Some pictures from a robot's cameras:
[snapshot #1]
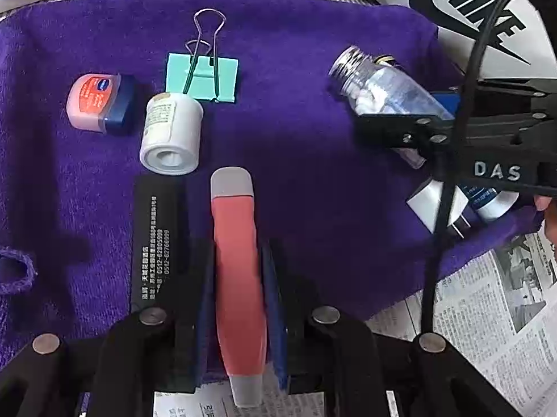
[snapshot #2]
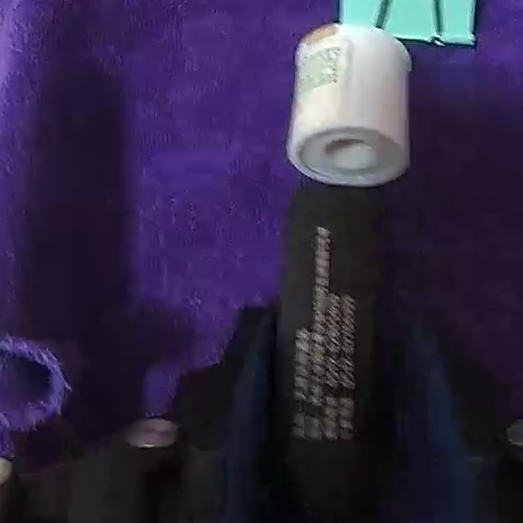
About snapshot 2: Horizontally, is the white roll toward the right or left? right
